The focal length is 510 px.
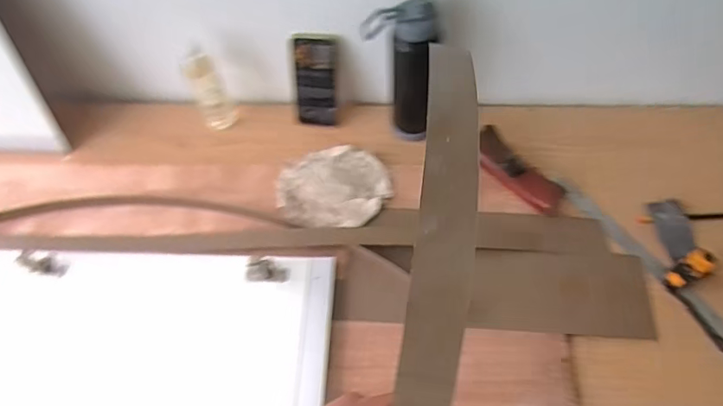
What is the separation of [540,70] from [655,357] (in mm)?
578

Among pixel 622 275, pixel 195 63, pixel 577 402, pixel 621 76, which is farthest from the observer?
pixel 621 76

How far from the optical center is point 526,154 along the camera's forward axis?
3.045 ft

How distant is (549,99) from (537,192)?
31.0 centimetres

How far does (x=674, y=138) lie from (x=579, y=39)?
0.873 ft

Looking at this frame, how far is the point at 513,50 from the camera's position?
102.2cm

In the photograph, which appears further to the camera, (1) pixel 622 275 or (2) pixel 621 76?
(2) pixel 621 76

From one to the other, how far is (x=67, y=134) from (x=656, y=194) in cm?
102.9

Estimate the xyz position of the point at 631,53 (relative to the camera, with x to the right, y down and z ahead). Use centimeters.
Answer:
(50.1, -27.8, 94.1)

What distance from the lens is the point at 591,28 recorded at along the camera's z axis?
3.139ft

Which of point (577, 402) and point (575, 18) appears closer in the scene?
point (577, 402)

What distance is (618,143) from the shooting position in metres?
0.873

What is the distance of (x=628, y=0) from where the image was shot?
35.95 inches

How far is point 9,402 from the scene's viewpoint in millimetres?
1347

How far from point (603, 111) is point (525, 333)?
16.94 inches

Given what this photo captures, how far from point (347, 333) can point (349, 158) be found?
29.9 cm

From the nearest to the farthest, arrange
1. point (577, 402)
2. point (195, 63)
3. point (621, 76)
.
1. point (577, 402)
2. point (195, 63)
3. point (621, 76)

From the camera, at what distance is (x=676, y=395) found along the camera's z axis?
66.8 centimetres

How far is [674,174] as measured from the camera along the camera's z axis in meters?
0.830

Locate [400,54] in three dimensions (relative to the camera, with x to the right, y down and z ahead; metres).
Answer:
(0.059, -0.223, 0.763)

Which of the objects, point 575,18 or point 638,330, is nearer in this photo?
point 638,330

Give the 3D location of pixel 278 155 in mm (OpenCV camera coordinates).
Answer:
(-156, -89, 957)

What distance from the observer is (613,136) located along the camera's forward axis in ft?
2.874
